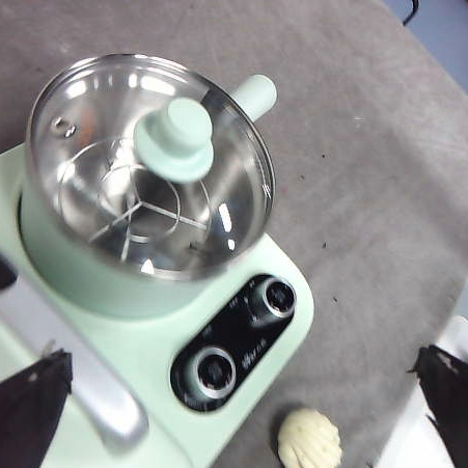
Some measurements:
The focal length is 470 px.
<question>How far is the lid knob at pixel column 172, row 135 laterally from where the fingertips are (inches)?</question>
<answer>1.6 in left</answer>
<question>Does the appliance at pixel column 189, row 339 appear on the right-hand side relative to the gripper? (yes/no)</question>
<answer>No</answer>
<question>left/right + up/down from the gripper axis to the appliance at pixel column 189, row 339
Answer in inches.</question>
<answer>1.7 in left and 4.5 in down</answer>
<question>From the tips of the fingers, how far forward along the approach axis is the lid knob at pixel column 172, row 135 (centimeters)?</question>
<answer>16.0 cm</answer>
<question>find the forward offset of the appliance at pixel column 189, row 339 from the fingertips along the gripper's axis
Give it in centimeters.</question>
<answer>19.9 cm</answer>
